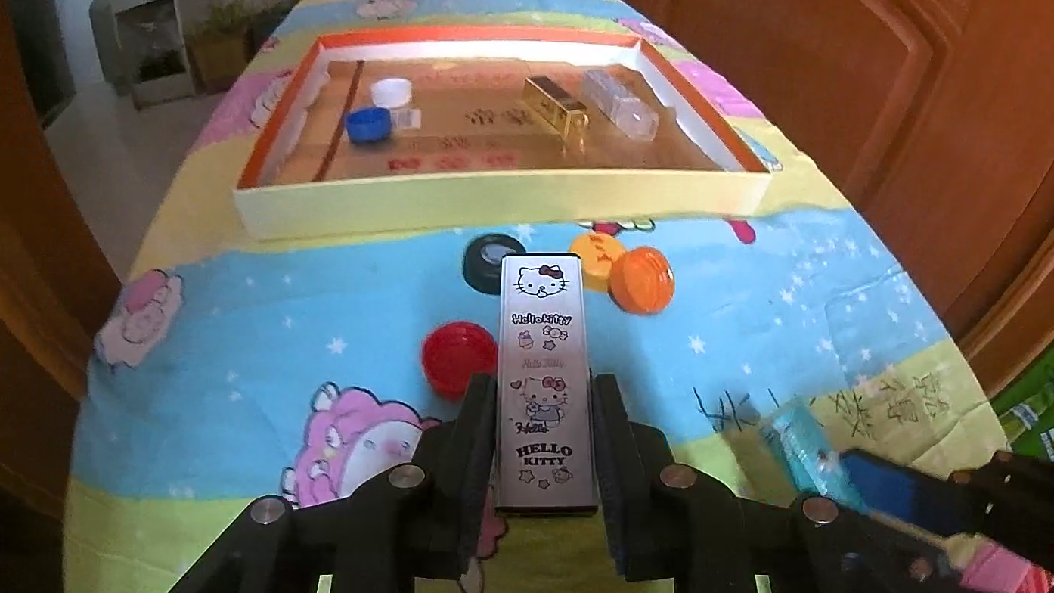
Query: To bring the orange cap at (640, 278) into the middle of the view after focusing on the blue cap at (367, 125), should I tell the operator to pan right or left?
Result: right
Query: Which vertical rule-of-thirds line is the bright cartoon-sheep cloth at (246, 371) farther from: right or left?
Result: right
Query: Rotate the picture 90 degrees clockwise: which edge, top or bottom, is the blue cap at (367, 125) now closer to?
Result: top
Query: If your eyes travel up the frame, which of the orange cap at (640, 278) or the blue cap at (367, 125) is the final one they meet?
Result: the blue cap
